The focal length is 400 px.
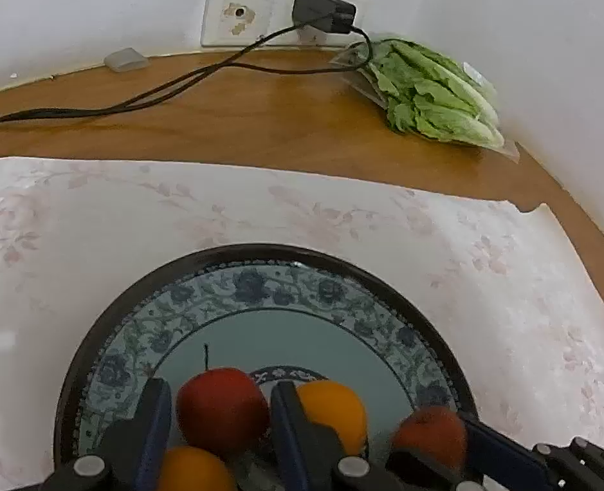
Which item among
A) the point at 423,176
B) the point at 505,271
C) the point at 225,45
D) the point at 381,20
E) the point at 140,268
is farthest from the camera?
the point at 381,20

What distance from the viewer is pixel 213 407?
11.5cm

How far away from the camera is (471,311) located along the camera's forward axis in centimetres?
23.6

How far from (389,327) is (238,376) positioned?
0.091 metres

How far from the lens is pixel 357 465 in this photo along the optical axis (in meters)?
0.078

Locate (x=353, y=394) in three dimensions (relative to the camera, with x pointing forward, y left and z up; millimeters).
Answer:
(135, -20, -53)

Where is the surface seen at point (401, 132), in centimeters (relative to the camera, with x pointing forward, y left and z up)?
(39.5, -10.8, 11.9)

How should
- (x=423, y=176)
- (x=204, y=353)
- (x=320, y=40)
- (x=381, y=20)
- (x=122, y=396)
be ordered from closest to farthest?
(x=122, y=396), (x=204, y=353), (x=423, y=176), (x=320, y=40), (x=381, y=20)

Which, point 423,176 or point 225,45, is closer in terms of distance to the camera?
point 423,176

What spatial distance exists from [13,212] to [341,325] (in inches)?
7.31

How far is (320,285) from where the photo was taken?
0.627 ft

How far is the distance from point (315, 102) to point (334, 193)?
0.145 metres

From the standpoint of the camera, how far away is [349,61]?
39.8 centimetres

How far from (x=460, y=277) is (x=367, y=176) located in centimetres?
10.9

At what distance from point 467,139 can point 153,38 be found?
35.2cm

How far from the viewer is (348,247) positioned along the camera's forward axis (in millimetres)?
237

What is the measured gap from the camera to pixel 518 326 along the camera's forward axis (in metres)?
0.244

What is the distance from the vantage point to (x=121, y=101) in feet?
0.936

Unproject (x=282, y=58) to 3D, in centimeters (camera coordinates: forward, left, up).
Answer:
(43.9, 1.4, 22.6)

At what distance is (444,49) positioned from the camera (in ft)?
1.928

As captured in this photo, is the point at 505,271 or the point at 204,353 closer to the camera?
the point at 204,353

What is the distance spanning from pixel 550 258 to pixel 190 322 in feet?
1.093

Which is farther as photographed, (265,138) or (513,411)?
(265,138)
